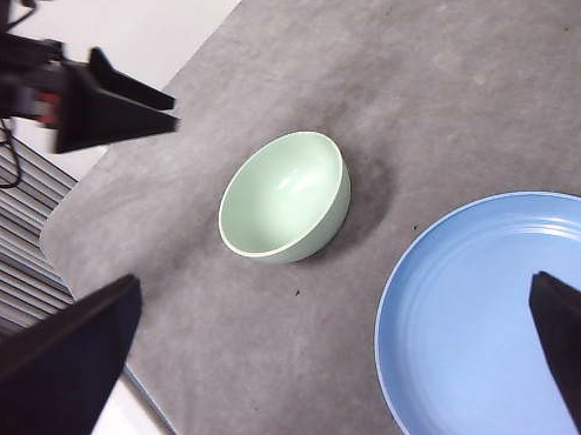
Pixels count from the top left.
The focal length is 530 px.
**What depth would a depth sensor at the camera report for the green bowl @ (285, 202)?
[A] 55.1 cm
[B] 32.4 cm**
[A] 55.1 cm

**How far do you have to raise or lower the gripper, in its own frame, to point straight at the blue plate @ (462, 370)?
[A] up 19.1 cm
[B] down 19.1 cm**
[B] down 19.1 cm

**How far in the gripper's pointing direction does the blue plate lie beyond the fingertips?
[A] 128.6 cm
[B] 35.0 cm
[C] 67.1 cm
[D] 18.3 cm**
[D] 18.3 cm

**In the photo, does the green bowl appear to the left of the hand?
[A] Yes
[B] No**
[A] Yes

**Which way is the blue plate from the gripper, left or right?
[A] left
[B] right**
[B] right

